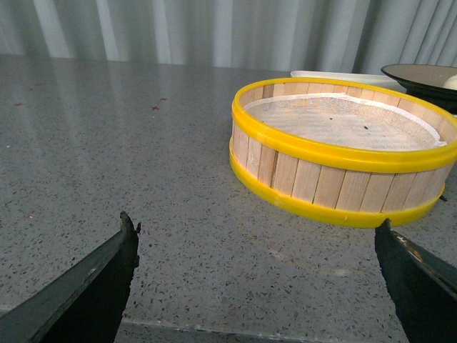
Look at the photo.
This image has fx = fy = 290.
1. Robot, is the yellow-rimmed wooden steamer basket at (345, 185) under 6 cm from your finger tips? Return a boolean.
false
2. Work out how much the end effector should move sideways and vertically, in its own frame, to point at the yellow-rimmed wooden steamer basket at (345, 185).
7.6 cm right and 4.4 cm down
